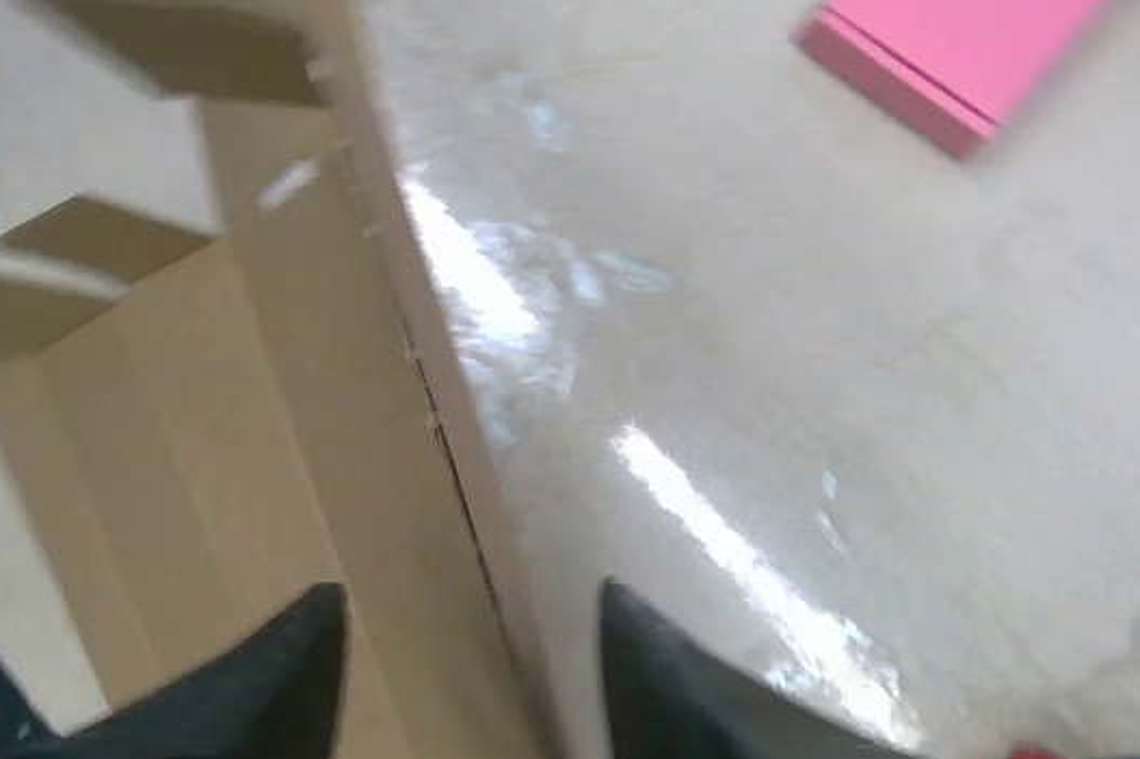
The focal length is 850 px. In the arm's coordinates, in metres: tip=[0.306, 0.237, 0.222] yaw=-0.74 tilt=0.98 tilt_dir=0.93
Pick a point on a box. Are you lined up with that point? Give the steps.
Box: pixel (946, 42)
Going straight down, the gripper lands at: (545, 585)
Error right in the picture ~ 0.155 m
Error up in the picture ~ 0.204 m
Picture right, in the arm's axes = (cos(yaw), sin(yaw)) = (cos(-0.74), sin(-0.74)) = (0.738, -0.674)
Picture up, in the arm's axes = (-sin(yaw), cos(yaw)) = (0.674, 0.738)
Move = error right * picture right + error up * picture up = 0.155 * (0.738, -0.674) + 0.204 * (0.674, 0.738) = (0.252, 0.046) m
Target = tip + move = (0.306, 0.237) + (0.252, 0.046) = (0.558, 0.283) m
Distance to move = sqrt(0.252**2 + 0.046**2) = 0.256 m
Lined up (within 0.02 m)? 0.256 >= 0.02, so no
